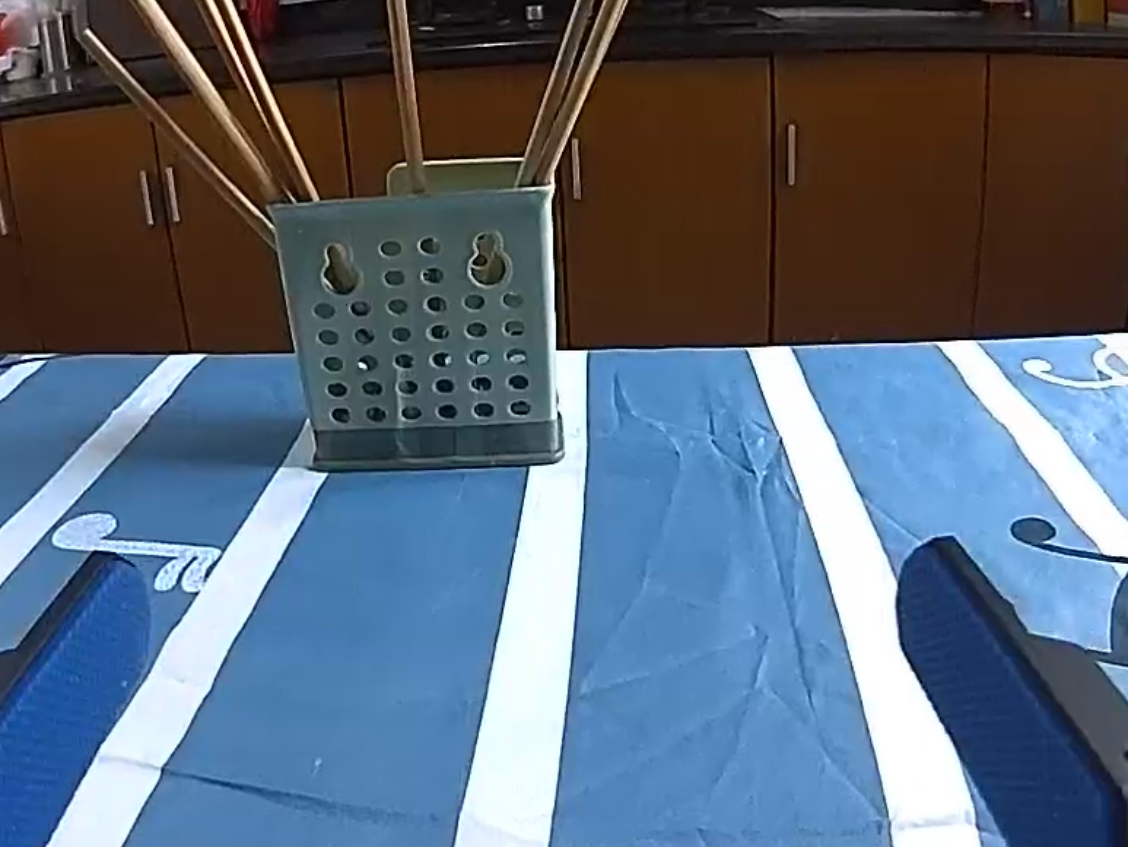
Question: Before the grasp: does the pale green perforated utensil holder fit within a 100 mm grip aperture?
(A) Yes
(B) No
Answer: B

Question: From where this photo was taken, how far away is the pale green perforated utensil holder?
(A) 420 mm
(B) 223 mm
Answer: A

Question: Is the cloth @ (523, 844) nearer to the camera than the chopstick @ (222, 120), or the other way round?
(A) the chopstick
(B) the cloth
Answer: B

